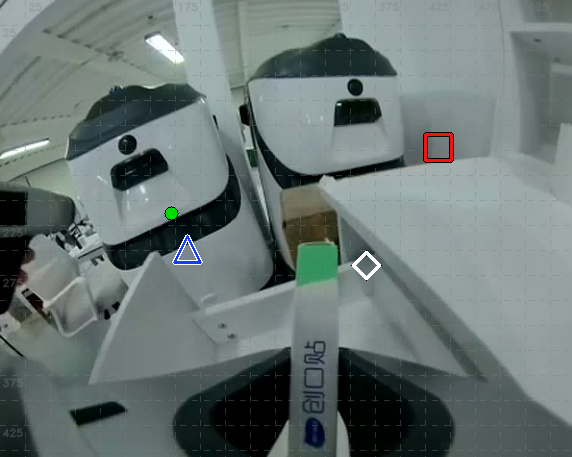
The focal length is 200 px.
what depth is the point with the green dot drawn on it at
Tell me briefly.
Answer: 603 millimetres.
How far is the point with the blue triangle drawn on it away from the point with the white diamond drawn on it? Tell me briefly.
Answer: 590 millimetres or so.
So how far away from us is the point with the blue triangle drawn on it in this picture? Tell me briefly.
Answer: Its depth is about 657 millimetres.
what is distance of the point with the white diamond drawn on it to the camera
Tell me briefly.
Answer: Maybe 284 millimetres.
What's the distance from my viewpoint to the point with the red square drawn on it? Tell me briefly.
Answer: Depth: 641 millimetres.
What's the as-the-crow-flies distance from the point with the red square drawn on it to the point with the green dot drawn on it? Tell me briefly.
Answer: My estimate is 998 millimetres.
